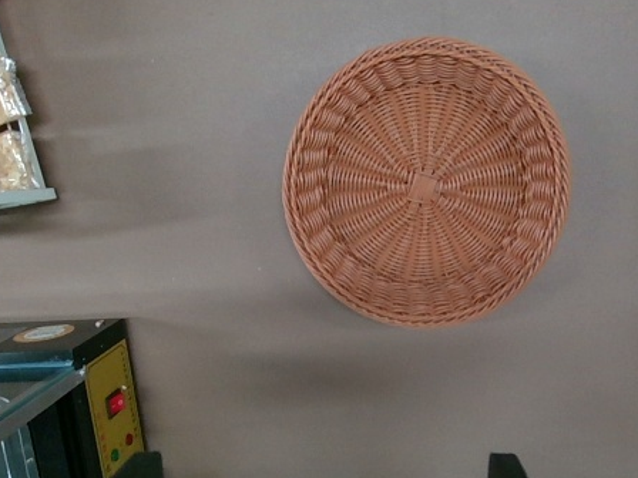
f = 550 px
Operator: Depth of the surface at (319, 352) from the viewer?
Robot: 66.2 cm
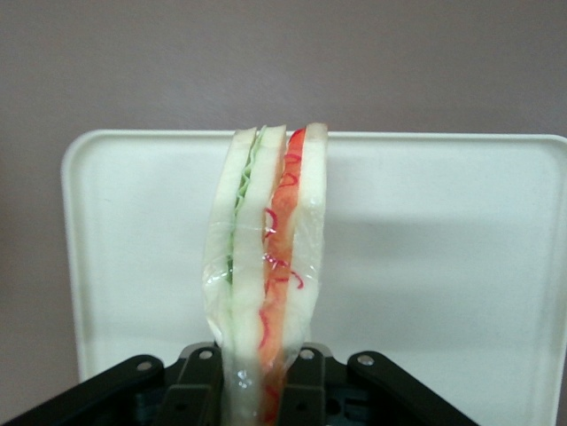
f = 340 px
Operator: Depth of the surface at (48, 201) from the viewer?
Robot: 26.8 cm
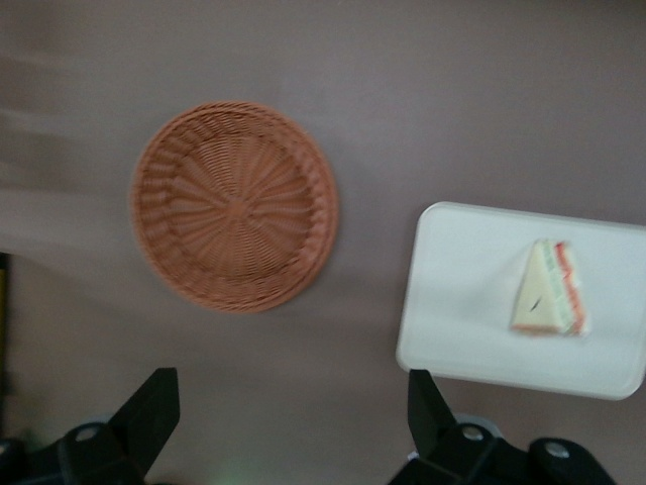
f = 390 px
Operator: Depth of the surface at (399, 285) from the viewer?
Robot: 60.2 cm
